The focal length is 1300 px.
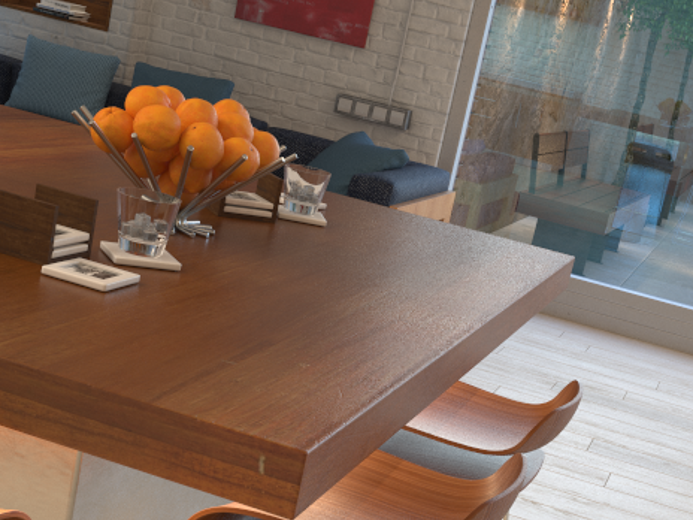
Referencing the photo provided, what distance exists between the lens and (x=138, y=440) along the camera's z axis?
4.26ft

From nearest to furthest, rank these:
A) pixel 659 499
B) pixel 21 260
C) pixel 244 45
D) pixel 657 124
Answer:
pixel 21 260, pixel 659 499, pixel 657 124, pixel 244 45

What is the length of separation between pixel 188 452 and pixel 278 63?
5.99m

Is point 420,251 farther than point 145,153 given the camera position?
Yes

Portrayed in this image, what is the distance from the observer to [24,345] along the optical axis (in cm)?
139

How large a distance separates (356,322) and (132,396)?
22.1 inches

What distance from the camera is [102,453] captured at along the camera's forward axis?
1.31 metres

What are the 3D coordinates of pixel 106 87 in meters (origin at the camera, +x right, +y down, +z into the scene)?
(-1.23, -0.88, 6.90)

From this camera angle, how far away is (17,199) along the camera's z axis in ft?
5.75

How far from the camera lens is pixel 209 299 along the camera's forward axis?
1760 mm

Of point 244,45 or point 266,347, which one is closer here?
point 266,347

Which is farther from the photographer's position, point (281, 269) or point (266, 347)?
point (281, 269)

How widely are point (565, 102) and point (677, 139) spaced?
0.60 meters

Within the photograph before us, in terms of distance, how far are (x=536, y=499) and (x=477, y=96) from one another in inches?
132

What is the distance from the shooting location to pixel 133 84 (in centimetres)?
682

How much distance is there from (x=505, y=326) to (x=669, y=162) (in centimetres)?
471

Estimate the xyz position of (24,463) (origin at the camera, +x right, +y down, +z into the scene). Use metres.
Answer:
(-0.43, 0.27, 1.74)

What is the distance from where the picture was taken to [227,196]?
7.88 feet

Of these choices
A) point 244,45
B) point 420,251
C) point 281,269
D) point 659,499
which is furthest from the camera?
point 244,45

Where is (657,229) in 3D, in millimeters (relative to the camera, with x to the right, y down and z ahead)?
(1603, -154, 6696)

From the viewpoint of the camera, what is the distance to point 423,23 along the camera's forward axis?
6871 millimetres

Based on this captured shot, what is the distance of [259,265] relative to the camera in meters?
2.04

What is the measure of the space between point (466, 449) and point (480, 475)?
108mm
